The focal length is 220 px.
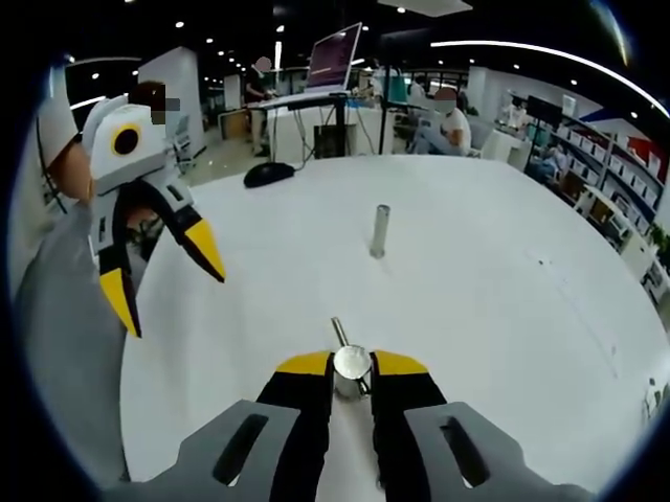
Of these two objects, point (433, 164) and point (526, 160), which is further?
point (526, 160)

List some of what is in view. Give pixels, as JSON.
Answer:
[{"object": "cotter pin", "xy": [337, 331]}]

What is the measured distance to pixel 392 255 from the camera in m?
0.264

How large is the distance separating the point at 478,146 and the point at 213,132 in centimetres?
519.6

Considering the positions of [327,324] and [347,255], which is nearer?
[327,324]

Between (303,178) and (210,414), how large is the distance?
0.432 metres

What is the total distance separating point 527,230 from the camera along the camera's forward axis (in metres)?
0.330

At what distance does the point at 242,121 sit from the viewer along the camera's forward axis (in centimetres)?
363.2

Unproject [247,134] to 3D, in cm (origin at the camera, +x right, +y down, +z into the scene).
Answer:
(-207.0, -252.1, 381.3)

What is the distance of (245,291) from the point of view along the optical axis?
216 millimetres

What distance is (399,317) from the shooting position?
19.9 centimetres

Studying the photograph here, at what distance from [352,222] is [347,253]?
6.8 cm

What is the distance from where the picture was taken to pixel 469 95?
356.1 centimetres

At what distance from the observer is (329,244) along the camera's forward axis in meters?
0.278

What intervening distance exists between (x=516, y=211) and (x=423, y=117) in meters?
2.640

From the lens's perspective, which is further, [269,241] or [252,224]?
[252,224]

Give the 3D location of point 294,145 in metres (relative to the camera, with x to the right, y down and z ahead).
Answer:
(-0.476, -1.000, 1.824)

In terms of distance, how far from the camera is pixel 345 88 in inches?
19.21
